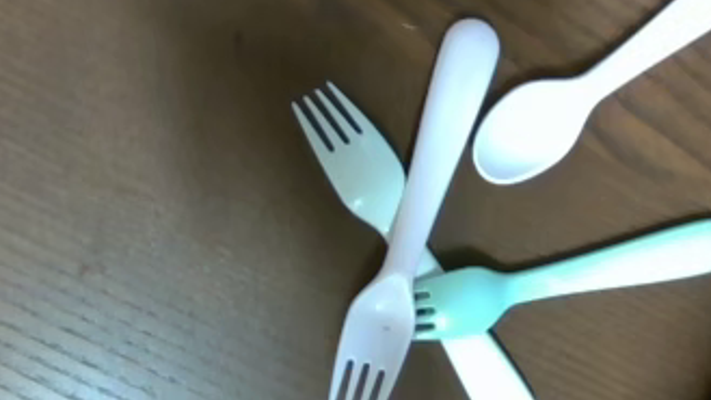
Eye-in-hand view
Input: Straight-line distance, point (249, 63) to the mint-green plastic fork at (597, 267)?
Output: roughly 15.9 cm
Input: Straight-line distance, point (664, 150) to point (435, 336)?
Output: roughly 12.8 cm
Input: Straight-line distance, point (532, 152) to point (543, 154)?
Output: roughly 0.5 cm
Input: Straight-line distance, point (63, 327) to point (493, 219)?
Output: roughly 16.6 cm
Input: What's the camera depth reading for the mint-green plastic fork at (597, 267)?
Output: roughly 28.4 cm
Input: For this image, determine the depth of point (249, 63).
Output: roughly 26.1 cm
